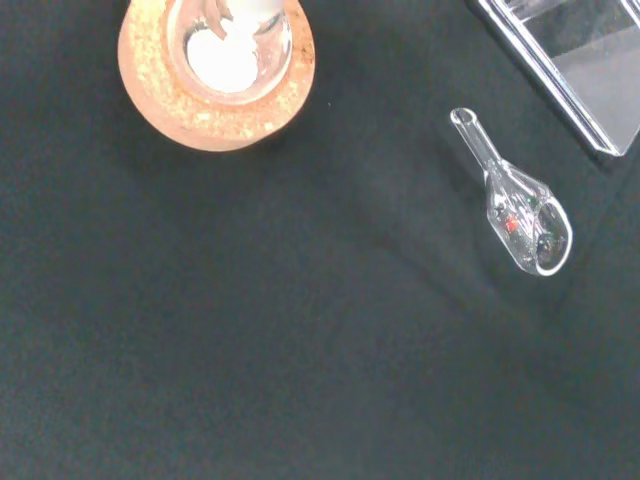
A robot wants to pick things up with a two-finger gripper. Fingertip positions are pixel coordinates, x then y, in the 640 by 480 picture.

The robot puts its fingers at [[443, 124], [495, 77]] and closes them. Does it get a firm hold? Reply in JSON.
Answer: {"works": false, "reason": "off_balance"}

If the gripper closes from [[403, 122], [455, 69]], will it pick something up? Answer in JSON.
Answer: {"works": false, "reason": "misses"}

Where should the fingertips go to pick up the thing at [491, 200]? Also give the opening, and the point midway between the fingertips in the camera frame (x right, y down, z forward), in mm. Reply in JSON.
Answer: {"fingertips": [[479, 219], [524, 167]], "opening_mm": 44, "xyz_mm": [98, -26, 335]}

